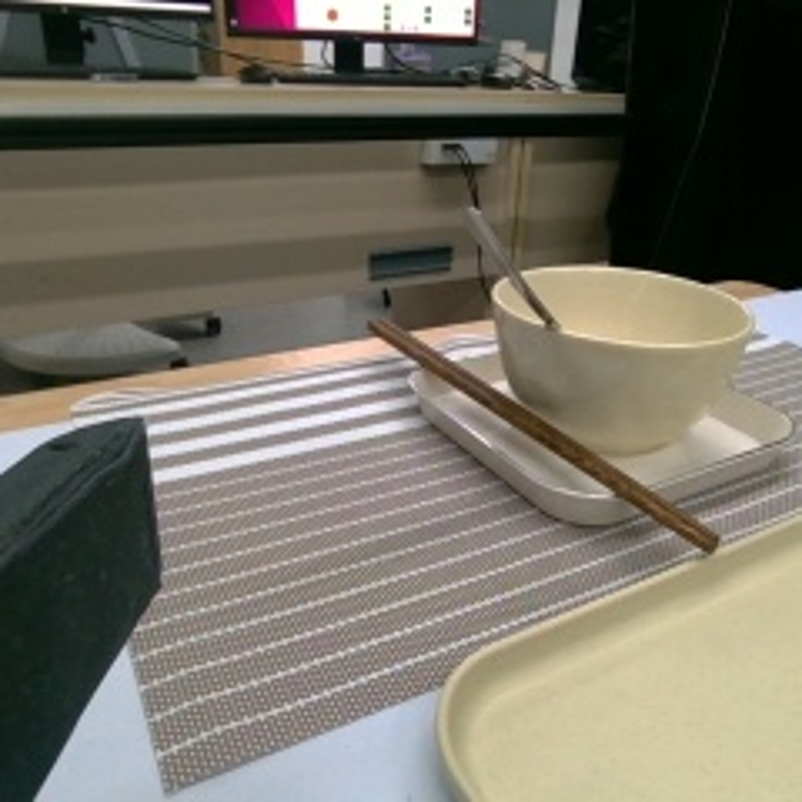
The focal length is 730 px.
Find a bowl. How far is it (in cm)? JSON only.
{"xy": [623, 375], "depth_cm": 29.8}
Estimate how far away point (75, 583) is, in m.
0.070
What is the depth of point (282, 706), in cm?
20.4
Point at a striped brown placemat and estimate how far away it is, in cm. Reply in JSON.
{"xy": [362, 559], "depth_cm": 26.7}
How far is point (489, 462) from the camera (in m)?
0.322
